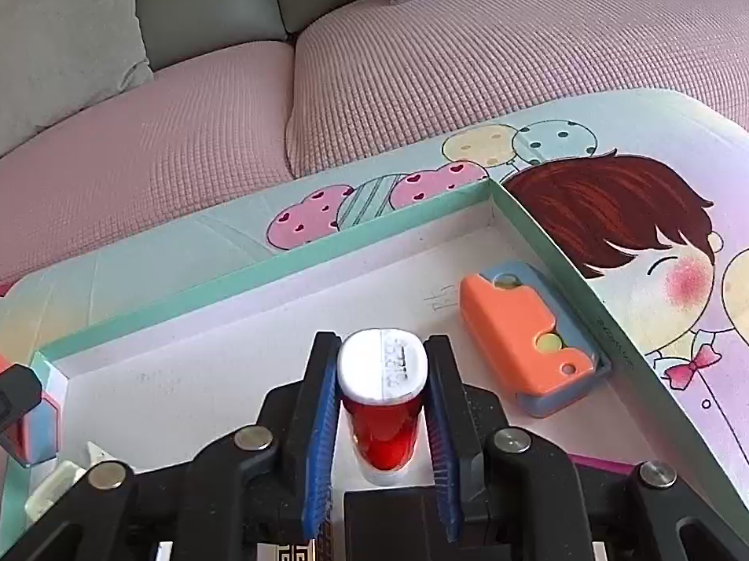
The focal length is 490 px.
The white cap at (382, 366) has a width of 1.9 cm.
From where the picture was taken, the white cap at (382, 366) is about 10.1 cm away.
